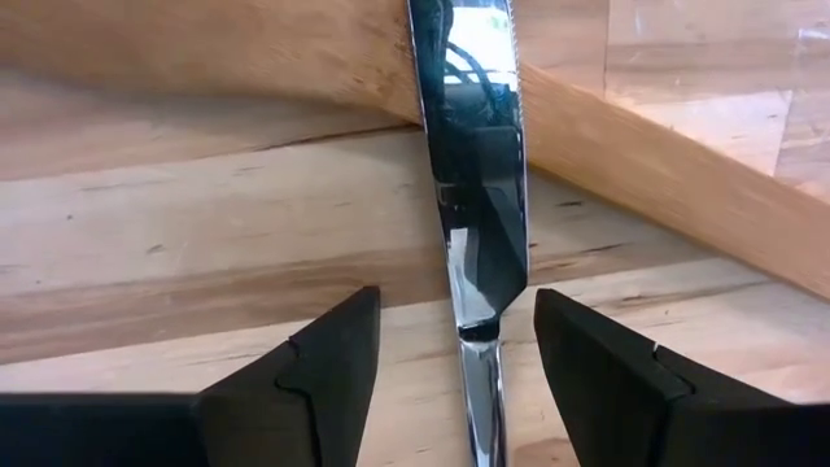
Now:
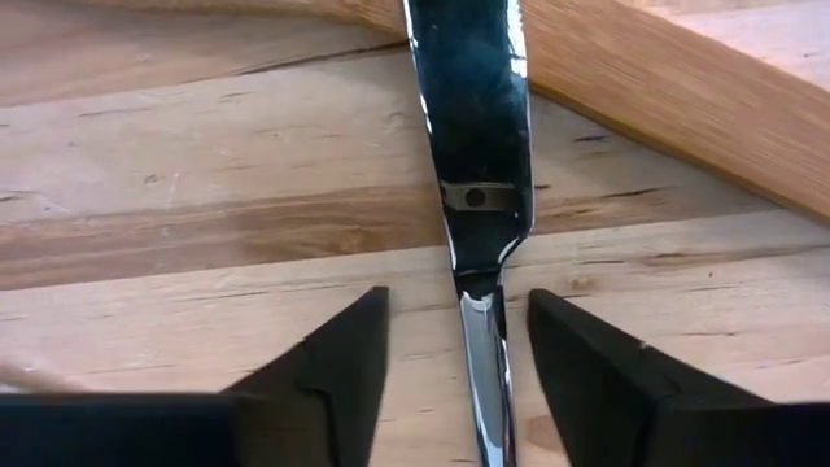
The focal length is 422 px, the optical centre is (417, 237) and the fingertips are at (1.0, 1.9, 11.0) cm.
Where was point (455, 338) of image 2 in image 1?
[453, 382]
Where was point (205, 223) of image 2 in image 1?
[211, 289]
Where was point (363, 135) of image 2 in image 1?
[372, 204]
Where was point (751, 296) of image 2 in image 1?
[697, 328]
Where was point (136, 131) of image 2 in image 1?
[143, 204]
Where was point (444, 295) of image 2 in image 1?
[444, 343]
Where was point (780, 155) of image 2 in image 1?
[721, 219]
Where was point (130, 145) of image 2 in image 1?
[135, 217]
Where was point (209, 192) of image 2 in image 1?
[217, 260]
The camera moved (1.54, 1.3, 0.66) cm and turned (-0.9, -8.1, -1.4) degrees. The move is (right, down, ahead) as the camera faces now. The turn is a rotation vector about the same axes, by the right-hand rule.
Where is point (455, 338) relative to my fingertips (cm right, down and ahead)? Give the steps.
In image 1: (453, 382)
Lens distortion: small
With the camera's turn undone = (453, 382) rotated by (0.9, 8.1, 1.4) degrees = (510, 379)
Disparity in x = 510 − 455 = 55 px
Pixels from centre = 510 − 417 = 93 px
Depth = (focal length × move right − pixels from centre × move ahead) / disparity = (422 × 1.54 − 93 × 0.66) / 55 = (649.88 − 61.38) / 55 = 588.5 / 55 = 10.7 cm
Right of the camera = (x − centre x) × depth / focal length = (455 − 417) × 10.7 / 422 = 1.0 cm
Down from the camera = (y − centre y) × depth / focal length = (338 − 237) × 10.7 / 422 = 2.6 cm
Offset = (right, down, depth) − fingertips = (1.0, 2.6, 10.7) − (1.0, 1.9, 11.0) = (0.0, 0.7, -0.3) cm
Between the fingers? yes
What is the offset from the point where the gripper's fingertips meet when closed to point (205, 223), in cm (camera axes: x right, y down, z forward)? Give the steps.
In image 1: (211, 289)
Lens distortion: small
With the camera's turn undone = (211, 289) rotated by (0.9, 8.1, 1.4) degrees = (280, 276)
Disparity in x = 280 − 205 = 75 px
Pixels from centre = 280 − 417 = -137 px
Depth = (focal length × move right − pixels from centre × move ahead) / disparity = (422 × 1.54 − (-137) × 0.66) / 75 = (649.88 − (-90.42)) / 75 = 740.3 / 75 = 9.9 cm
Right of the camera = (x − centre x) × depth / focal length = (205 − 417) × 9.9 / 422 = -5.0 cm
Down from the camera = (y − centre y) × depth / focal length = (223 − 237) × 9.9 / 422 = -0.3 cm
Offset = (right, down, depth) − fingertips = (-5.0, -0.3, 9.9) − (1.0, 1.9, 11.0) = (-6.0, -2.2, -1.1) cm
Between the fingers? no
